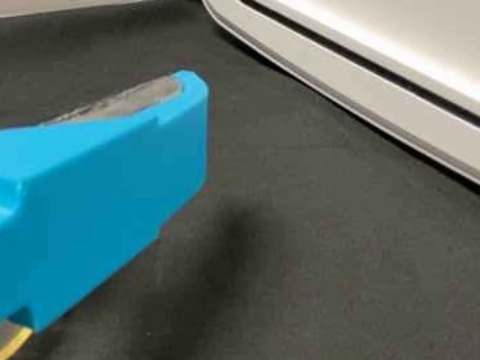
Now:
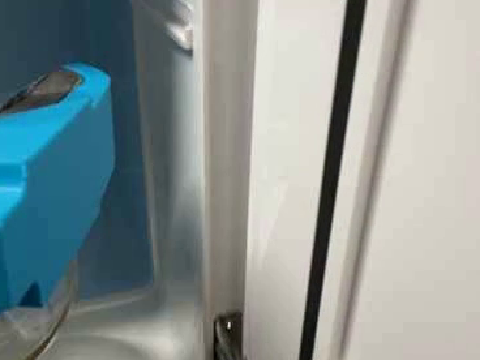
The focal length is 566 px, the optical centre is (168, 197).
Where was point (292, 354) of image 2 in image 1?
out of view
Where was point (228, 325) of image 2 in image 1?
out of view
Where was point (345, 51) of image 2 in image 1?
out of view
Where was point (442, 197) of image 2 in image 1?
out of view
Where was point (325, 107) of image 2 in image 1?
out of view
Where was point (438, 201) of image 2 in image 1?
out of view
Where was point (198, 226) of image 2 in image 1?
out of view
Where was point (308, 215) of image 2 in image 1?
out of view
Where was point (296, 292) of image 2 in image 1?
out of view
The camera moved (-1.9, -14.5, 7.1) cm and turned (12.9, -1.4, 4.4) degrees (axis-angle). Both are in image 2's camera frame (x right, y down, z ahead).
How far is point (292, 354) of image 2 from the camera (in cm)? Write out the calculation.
In image 1: out of view, so can't triangulate
Estimated depth ~ 19.9 cm
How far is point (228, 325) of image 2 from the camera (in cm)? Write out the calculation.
In image 1: out of view, so can't triangulate
Estimated depth ~ 22.5 cm
